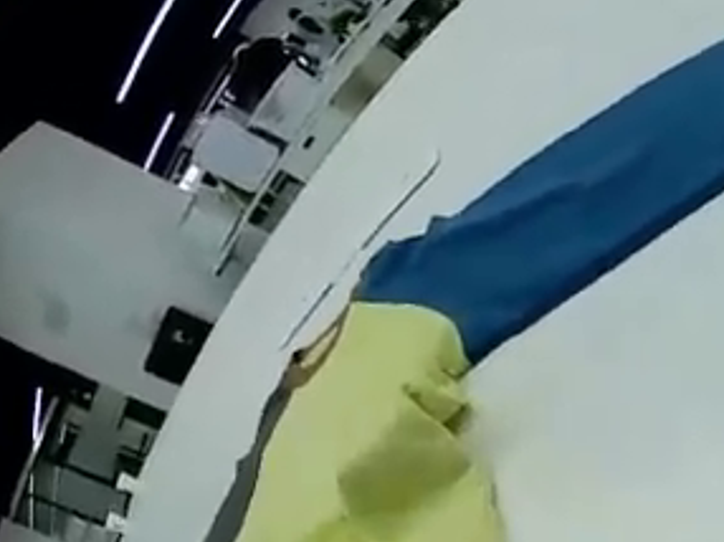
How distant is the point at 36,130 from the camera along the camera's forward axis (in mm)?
3182

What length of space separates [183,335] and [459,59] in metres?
2.461

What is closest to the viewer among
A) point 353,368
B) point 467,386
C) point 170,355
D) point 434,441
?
point 434,441

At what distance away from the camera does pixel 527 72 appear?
432 mm

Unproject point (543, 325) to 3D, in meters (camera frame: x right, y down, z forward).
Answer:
(0.083, 0.024, 0.236)

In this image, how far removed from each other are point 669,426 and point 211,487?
2.096 feet

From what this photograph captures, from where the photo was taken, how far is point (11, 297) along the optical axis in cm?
295.8

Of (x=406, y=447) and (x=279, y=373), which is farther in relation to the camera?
(x=279, y=373)

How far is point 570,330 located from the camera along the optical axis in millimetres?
217

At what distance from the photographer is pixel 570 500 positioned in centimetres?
16.6

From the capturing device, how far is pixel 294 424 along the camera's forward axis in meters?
0.448

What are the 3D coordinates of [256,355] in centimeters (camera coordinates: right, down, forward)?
(-15.3, 11.8, 75.9)

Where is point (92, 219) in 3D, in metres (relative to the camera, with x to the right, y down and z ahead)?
(-1.637, -0.408, 2.976)

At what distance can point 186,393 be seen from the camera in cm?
138.1

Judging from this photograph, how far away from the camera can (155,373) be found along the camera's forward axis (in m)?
2.883

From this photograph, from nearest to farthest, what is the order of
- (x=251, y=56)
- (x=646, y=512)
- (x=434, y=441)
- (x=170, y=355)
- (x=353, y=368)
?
(x=646, y=512)
(x=434, y=441)
(x=353, y=368)
(x=170, y=355)
(x=251, y=56)

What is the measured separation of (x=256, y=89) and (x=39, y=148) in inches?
77.65

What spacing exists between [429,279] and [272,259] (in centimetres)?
76.7

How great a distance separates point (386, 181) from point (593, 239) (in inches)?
15.72

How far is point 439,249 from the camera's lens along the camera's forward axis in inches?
14.59

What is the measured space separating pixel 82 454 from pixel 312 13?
222.28 inches

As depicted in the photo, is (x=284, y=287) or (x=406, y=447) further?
(x=284, y=287)

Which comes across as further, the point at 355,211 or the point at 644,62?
the point at 355,211
